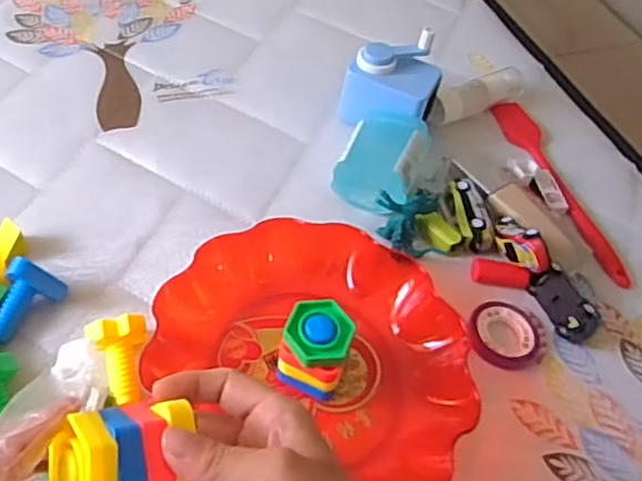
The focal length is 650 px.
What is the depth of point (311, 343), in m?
0.428
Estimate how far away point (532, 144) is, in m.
0.585
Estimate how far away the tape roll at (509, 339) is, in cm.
48.9
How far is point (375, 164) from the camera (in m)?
0.543
